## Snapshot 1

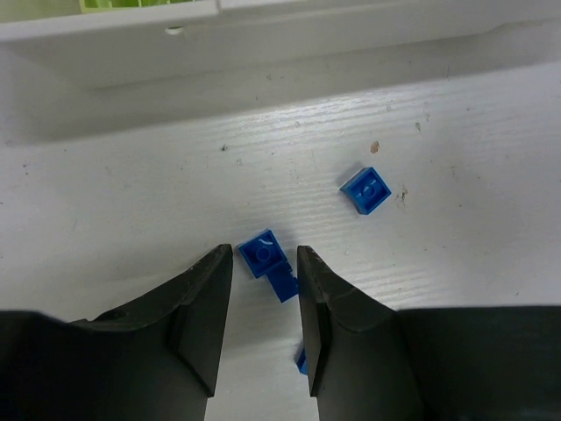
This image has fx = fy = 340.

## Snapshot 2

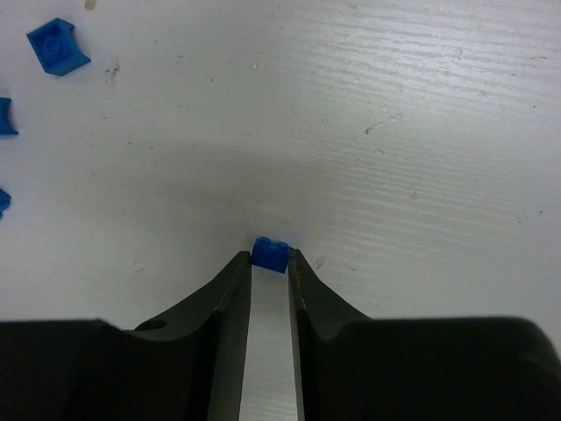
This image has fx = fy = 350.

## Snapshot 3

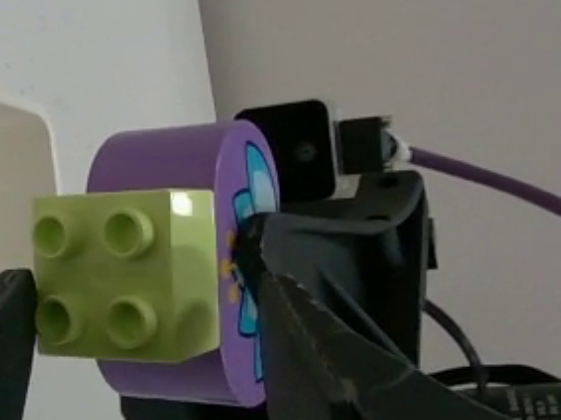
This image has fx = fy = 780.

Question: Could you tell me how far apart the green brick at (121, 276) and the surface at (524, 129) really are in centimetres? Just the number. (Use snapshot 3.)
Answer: 69.6

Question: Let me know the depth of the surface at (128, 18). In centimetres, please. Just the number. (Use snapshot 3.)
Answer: 64.8

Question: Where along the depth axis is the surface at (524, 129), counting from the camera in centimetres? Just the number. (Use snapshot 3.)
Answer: 77.9

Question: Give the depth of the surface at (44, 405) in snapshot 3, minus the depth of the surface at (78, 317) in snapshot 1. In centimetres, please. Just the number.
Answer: 28.6

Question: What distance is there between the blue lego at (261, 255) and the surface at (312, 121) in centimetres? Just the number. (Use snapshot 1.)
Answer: 6.5

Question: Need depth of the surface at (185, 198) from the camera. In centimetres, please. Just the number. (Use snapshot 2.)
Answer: 15.4

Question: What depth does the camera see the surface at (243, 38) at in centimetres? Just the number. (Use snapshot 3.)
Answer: 87.7

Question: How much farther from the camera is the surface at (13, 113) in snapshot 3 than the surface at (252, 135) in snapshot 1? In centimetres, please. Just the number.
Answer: 20.7

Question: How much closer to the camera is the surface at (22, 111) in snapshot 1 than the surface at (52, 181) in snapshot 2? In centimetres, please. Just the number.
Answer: 2.1

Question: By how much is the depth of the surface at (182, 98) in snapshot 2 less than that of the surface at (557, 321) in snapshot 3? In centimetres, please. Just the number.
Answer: 61.1

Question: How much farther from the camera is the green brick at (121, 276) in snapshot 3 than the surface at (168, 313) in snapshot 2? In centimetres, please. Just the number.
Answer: 5.7

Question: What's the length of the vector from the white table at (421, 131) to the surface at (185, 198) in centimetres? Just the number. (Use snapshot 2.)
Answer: 10.4

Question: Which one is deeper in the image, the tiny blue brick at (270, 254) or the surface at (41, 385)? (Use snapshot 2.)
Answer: tiny blue brick at (270, 254)

